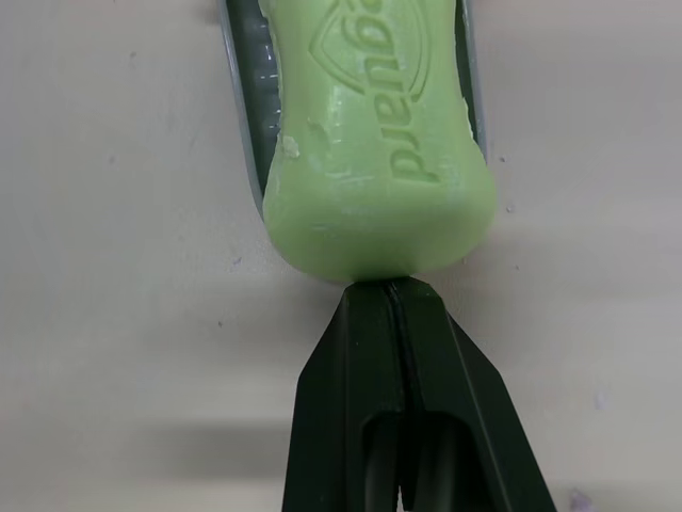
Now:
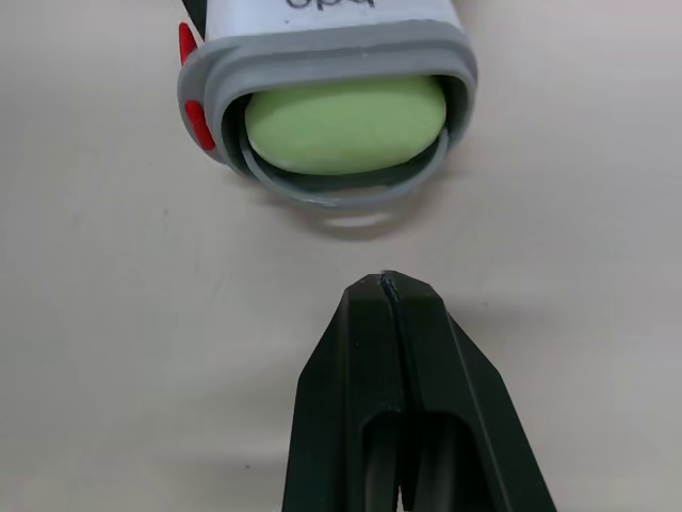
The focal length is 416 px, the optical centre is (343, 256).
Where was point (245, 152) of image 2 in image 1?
moved
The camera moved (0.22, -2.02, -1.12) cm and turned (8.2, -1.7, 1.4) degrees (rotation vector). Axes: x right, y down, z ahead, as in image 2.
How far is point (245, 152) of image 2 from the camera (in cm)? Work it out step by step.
Same point in image 1: it moved, so can't triangulate
Estimated depth ~ 10.7 cm
